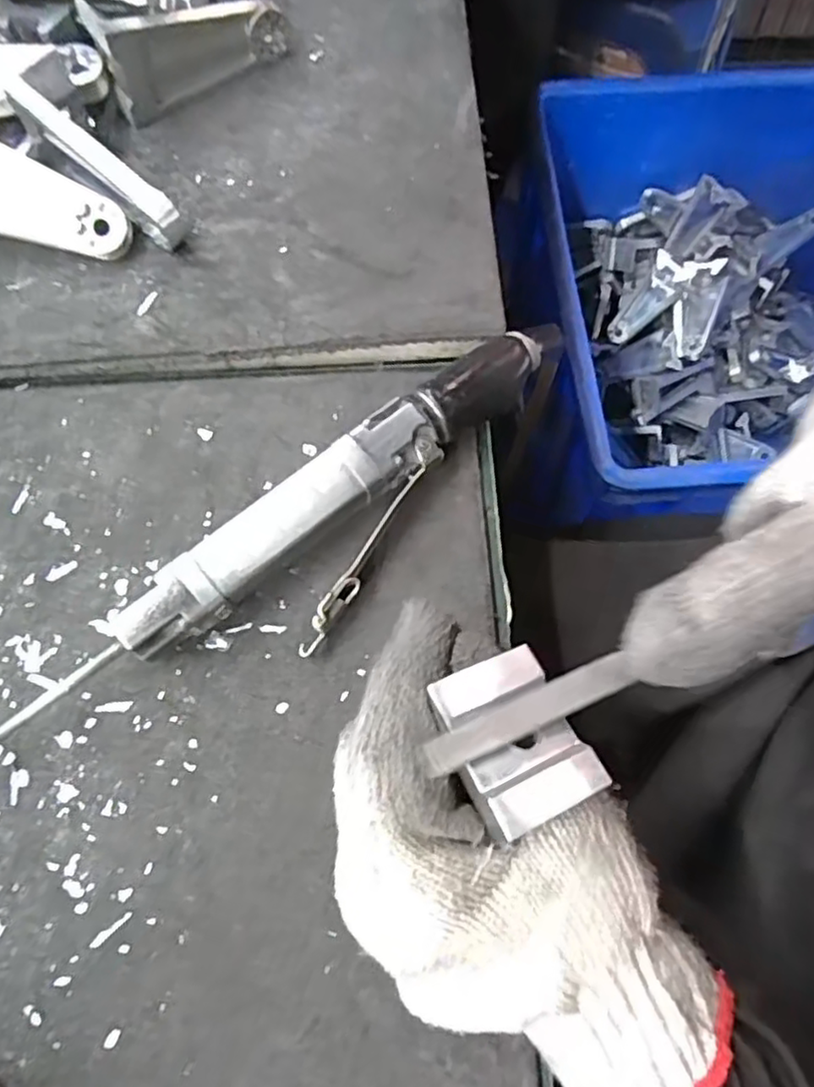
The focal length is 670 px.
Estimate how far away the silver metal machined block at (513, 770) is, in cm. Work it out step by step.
Edges: (469, 665), (554, 820)
Actual size: about 4.7 cm
Size in pixels = sqrt((554 - 469)^2 + (820 - 665)^2) = 177 px
Distance from the camera = focal length * actual size / size in pixels = 670 * 4.7 / 177 = 17.8 cm
